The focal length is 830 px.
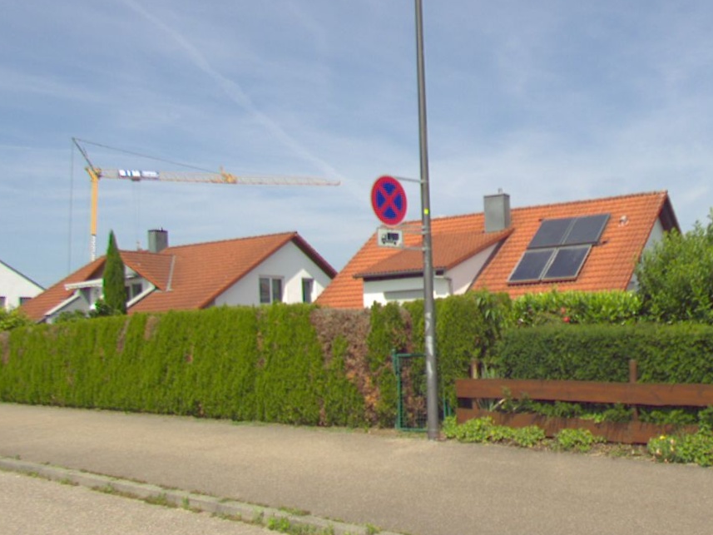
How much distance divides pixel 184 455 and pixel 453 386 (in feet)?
11.1

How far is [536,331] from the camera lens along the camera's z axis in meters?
9.43

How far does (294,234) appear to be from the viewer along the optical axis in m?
38.4

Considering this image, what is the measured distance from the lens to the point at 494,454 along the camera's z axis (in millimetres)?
8744

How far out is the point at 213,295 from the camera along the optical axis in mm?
34556

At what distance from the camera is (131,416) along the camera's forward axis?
16116 mm

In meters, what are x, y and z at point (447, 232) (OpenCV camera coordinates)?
(3.54, -1.32, 31.96)

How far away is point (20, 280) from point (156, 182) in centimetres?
2069

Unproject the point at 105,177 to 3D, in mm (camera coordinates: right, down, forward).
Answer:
(-19653, -6811, 70894)

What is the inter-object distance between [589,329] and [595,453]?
57.2 inches

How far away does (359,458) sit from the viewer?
913 cm

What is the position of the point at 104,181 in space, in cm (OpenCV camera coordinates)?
(-1986, -654, 7126)

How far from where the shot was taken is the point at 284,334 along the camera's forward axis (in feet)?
41.7

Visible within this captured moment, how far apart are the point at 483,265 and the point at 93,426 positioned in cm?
1608

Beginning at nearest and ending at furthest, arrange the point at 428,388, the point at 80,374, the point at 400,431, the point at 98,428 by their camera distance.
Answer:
the point at 400,431 < the point at 428,388 < the point at 98,428 < the point at 80,374

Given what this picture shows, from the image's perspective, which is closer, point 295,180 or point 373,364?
point 373,364

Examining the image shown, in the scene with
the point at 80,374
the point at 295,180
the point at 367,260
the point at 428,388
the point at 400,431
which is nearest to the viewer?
the point at 400,431

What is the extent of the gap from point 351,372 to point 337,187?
68382 millimetres

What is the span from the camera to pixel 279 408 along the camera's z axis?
12.7 meters

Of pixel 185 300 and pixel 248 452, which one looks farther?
pixel 185 300

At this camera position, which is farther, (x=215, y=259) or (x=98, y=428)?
(x=215, y=259)

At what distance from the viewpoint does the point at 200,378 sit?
1413 cm

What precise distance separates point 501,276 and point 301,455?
60.2 ft
